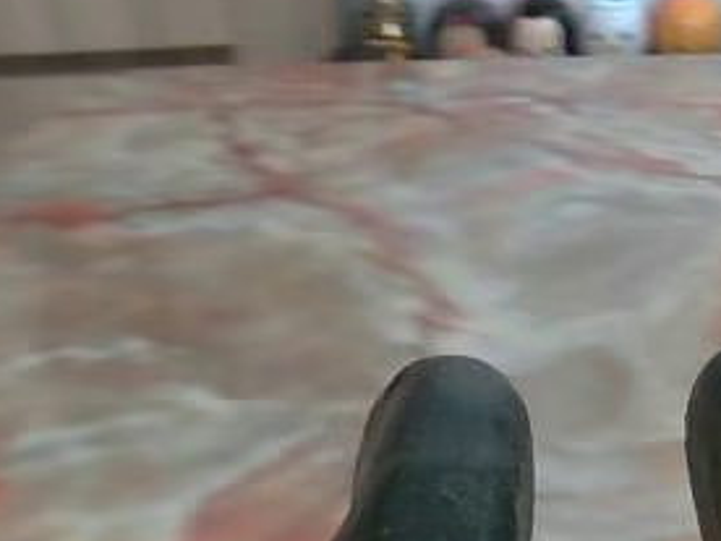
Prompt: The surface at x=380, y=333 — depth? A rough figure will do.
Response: 445 millimeters.

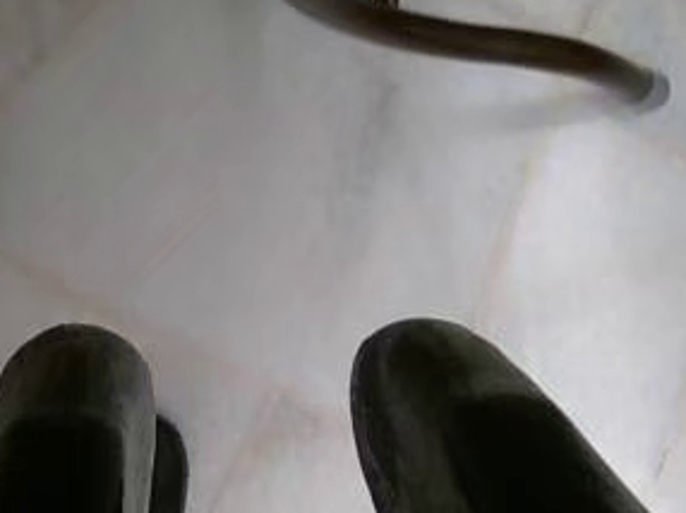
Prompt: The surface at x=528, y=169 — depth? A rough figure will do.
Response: 674 millimeters.

